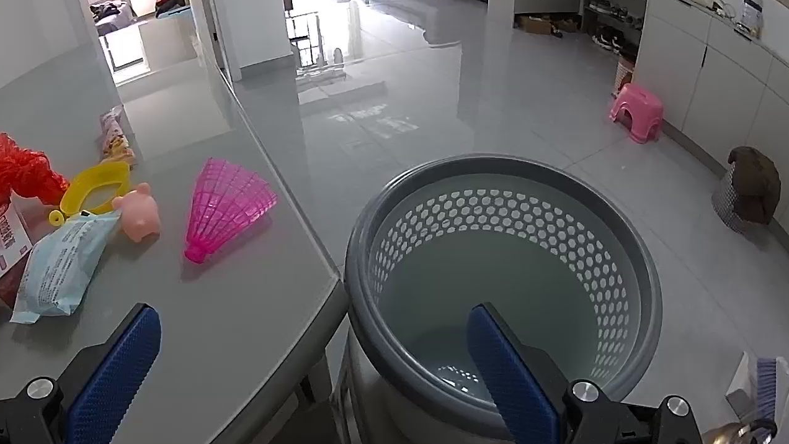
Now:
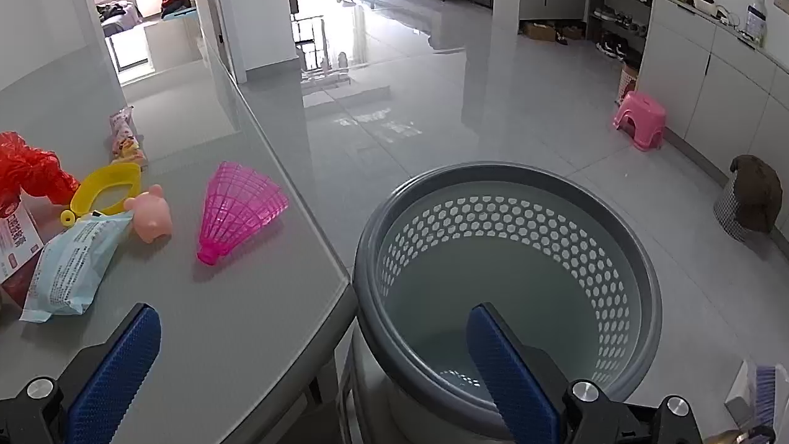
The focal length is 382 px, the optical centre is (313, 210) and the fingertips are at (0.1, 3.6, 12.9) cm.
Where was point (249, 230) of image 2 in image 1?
[237, 228]
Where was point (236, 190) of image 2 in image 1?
[222, 187]
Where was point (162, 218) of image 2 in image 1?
[150, 216]
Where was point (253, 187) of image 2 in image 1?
[240, 183]
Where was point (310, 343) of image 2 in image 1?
[300, 341]
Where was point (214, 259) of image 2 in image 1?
[201, 257]
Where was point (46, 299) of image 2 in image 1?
[34, 300]
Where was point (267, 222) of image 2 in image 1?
[255, 218]
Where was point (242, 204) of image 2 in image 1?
[229, 201]
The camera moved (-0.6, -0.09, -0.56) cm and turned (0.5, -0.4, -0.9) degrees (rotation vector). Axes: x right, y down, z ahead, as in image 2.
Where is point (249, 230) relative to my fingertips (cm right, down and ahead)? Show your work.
In image 1: (237, 228)
Lens distortion: small
With the camera's turn undone = (237, 228) rotated by (-0.5, 0.4, 0.9) degrees = (239, 230)
Shift in x = 239 - 249 = -10 px
Pixels from centre = 239 - 313 = -74 px
Depth = (focal length * move right - pixels from centre * move ahead) / shift = (382 * (-0.6) - (-74) * (-0.56)) / (-10) = (-229.2 - 41.44) / (-10) = -270.64 / (-10) = 27.1 cm
Right of the camera = (x - centre x) * depth / focal length = (249 - 313) * 27.1 / 382 = -4.5 cm
Down from the camera = (y - centre y) * depth / focal length = (230 - 210) * 27.1 / 382 = 1.4 cm
Offset = (right, down, depth) - fingertips = (-4.5, 1.4, 27.1) - (0.1, 3.6, 12.9) = (-4.6, -2.2, 14.2) cm
Would closing now pinch that exact spot? no
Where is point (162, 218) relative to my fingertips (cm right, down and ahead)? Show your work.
In image 1: (150, 216)
Lens distortion: small
With the camera's turn undone = (150, 216) rotated by (-0.5, 0.4, 0.9) degrees = (153, 217)
Shift in x = 153 - 162 = -9 px, too small to triangulate
Depth ~ 27.9 cm
Right of the camera ~ -11.7 cm
Down from the camera ~ 0.6 cm
Offset = (right, down, depth) - fingertips = (-11.7, 0.6, 27.9) - (0.1, 3.6, 12.9) = (-11.8, -3.0, 15.0) cm
Would closing now pinch that exact spot? no
